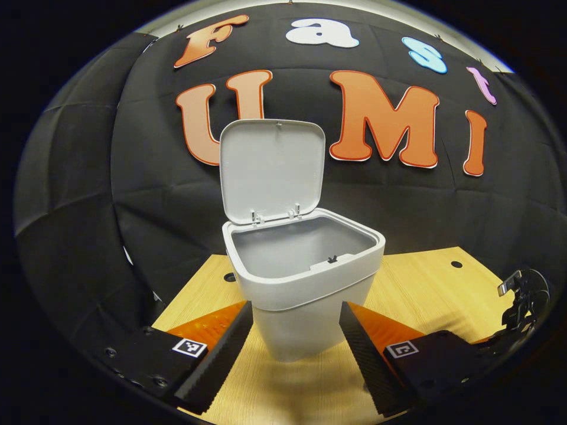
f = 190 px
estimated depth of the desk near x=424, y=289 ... 43.8 cm
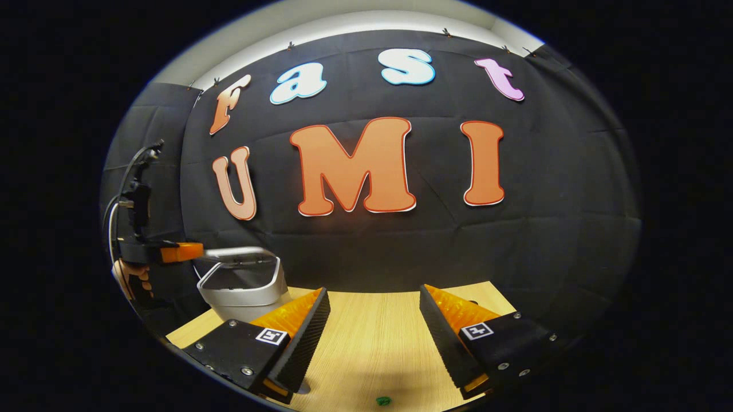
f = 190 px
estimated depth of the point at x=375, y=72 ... 41.2 cm
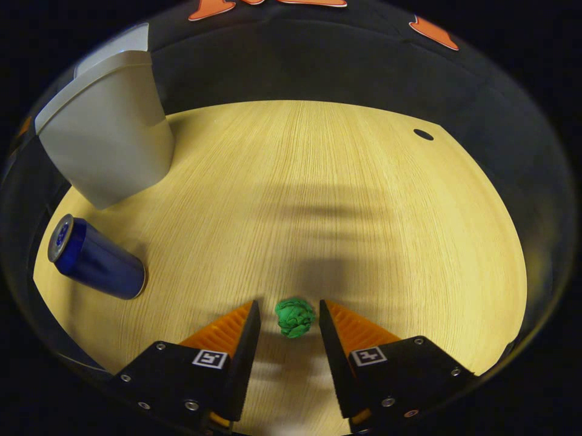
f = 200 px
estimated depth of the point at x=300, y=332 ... 11.8 cm
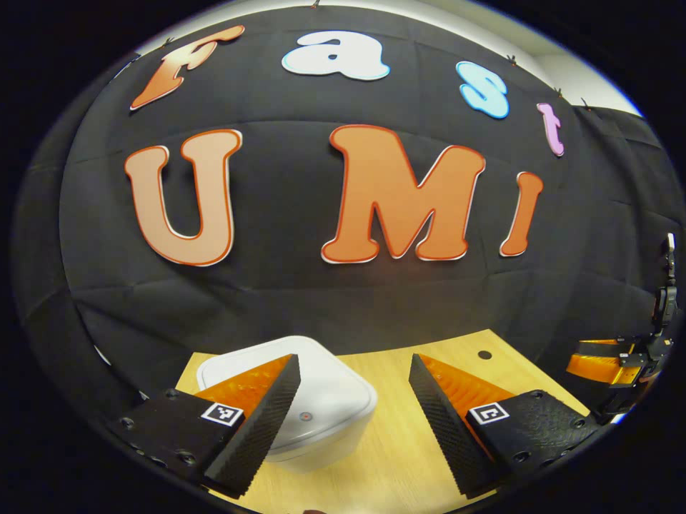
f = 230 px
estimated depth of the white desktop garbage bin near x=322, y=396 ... 25.2 cm
